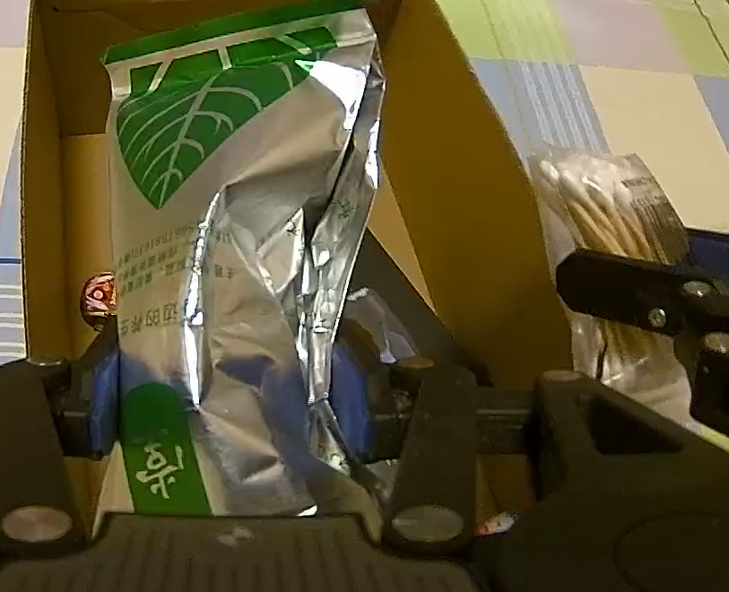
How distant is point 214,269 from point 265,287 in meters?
0.012

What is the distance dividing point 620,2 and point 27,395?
67.8 cm

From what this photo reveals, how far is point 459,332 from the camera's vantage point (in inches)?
14.69

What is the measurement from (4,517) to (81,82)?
345 mm

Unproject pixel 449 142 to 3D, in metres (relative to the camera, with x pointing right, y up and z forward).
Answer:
(0.047, 0.080, 0.349)

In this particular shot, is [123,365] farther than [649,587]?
Yes

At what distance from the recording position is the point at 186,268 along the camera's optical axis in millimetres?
125

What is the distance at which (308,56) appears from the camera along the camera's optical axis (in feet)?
0.494

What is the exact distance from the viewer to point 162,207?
133 millimetres

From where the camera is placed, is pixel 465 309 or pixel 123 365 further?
pixel 465 309

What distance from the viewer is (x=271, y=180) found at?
0.451 ft

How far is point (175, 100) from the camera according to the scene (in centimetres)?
14.6

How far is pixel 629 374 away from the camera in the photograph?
0.188 meters

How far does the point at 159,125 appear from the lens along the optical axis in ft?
0.469

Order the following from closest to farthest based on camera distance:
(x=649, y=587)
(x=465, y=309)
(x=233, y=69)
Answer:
(x=649, y=587) → (x=233, y=69) → (x=465, y=309)

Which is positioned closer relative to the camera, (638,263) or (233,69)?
(233,69)

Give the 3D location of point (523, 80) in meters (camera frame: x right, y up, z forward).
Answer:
(0.133, 0.168, 0.513)

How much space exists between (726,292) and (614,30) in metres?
0.513

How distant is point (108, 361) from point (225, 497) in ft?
0.109

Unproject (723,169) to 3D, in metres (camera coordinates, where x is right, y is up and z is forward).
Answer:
(0.326, 0.095, 0.531)

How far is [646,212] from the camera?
0.610 feet

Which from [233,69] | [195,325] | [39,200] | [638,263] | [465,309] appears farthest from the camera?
[465,309]
